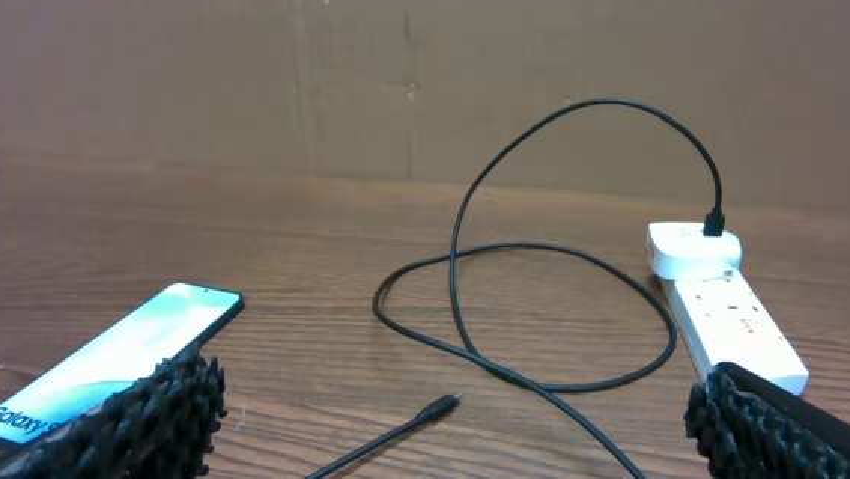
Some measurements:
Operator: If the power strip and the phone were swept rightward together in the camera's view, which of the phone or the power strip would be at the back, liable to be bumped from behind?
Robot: the phone
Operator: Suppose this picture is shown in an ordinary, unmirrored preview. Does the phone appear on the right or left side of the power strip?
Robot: left
